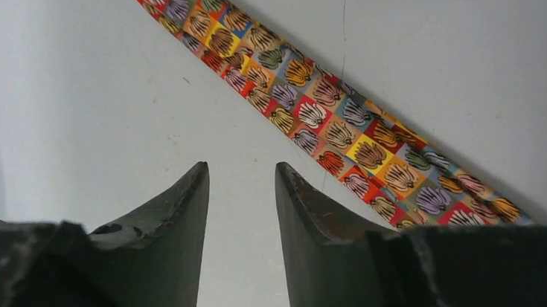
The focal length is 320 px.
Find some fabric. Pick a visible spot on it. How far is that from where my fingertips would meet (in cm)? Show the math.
Where the fingertips would meet: pixel (240, 167), depth ≈ 14.9 cm
Fabric: pixel (420, 191), depth ≈ 20.0 cm
Forward = object depth - fingertip depth = 20.0 - 14.9 = 5.1 cm
Right of the fingertips ≈ 11.2 cm
Down from the fingertips ≈ 2.1 cm
Straight-line distance = √(forward² + right² + down²) = √(5.1² + 11.2² + 2.1²) = 12.5 cm
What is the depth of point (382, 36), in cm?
19.5
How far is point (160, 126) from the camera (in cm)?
27.9
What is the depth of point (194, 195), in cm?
10.6
